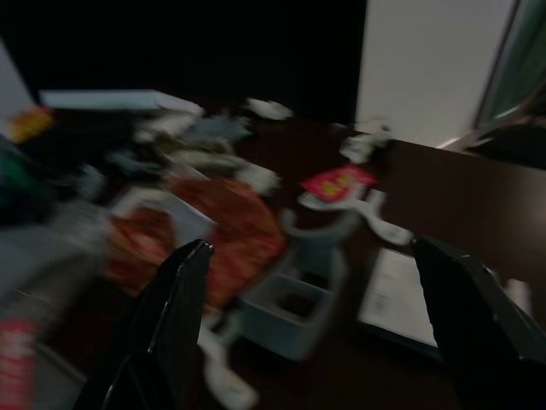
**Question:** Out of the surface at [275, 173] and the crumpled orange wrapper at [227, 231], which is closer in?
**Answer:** The crumpled orange wrapper at [227, 231].

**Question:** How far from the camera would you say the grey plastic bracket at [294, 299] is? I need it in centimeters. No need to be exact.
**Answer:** Approximately 25 cm.

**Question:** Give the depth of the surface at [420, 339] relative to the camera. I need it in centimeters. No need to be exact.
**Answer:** Approximately 22 cm.

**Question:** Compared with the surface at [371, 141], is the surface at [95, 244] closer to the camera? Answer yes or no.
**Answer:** Yes.

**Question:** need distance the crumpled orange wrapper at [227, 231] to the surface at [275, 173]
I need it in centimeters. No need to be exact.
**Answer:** Approximately 17 cm.

